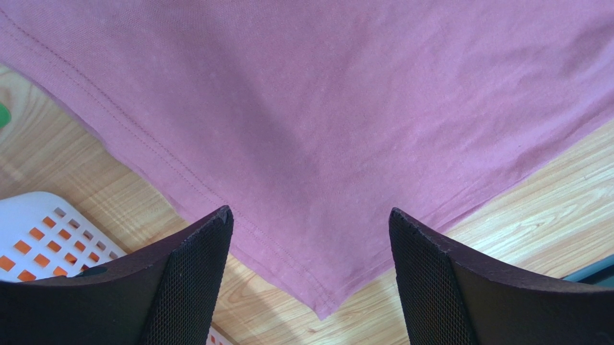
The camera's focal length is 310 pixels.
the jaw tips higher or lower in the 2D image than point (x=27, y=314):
higher
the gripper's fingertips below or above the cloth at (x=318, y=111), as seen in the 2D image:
below
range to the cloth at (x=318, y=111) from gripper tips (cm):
8.1
